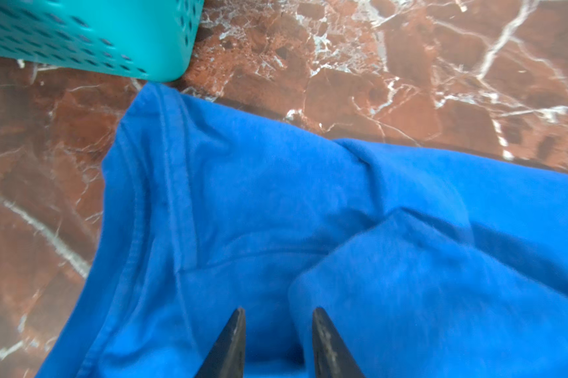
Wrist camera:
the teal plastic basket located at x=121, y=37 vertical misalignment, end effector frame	up by 10.3 cm
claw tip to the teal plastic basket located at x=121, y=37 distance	14.1 cm
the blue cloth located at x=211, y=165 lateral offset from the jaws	left by 3.8 cm
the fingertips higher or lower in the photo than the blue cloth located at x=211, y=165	lower
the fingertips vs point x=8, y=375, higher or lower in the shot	higher
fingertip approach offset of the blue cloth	6.3 cm
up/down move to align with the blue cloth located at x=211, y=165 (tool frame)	up by 4.5 cm
